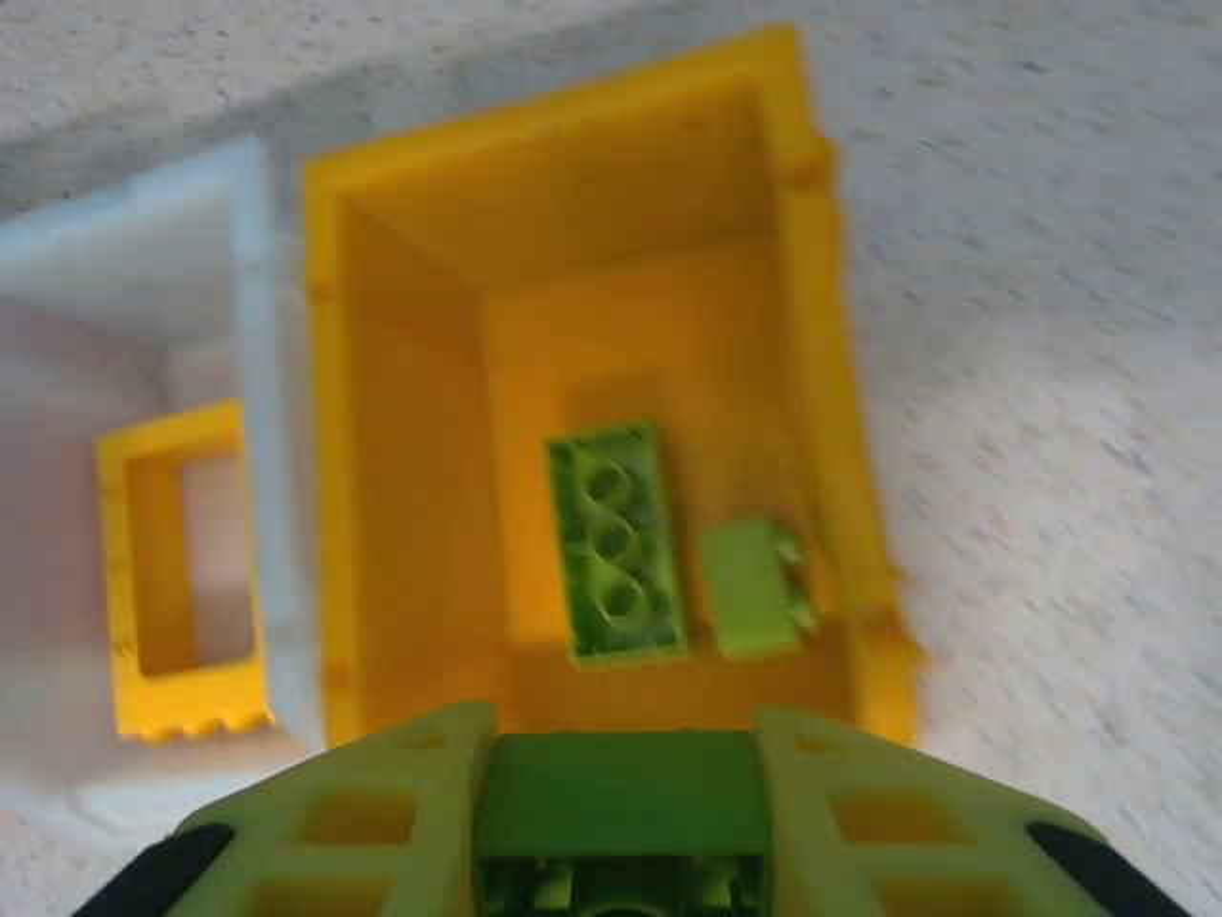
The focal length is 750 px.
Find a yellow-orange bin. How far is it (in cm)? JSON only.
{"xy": [608, 249], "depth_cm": 22.3}
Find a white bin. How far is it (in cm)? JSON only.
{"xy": [149, 297], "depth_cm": 23.8}
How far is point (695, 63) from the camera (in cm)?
15.7
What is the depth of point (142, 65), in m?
0.307
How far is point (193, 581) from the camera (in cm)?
26.1
